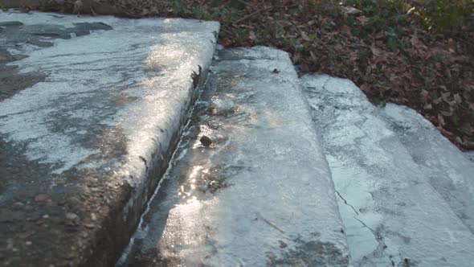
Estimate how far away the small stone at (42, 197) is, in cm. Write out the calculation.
Edges: (34, 197), (50, 197)
Physical size ≈ 3.4 cm
Size in pixels = 50 - 34 = 16 px
Focal length ≈ 420 px
Distance from the camera = focal length * physical size / size in pixels = 420 * 3.4 / 16 = 89.2 cm
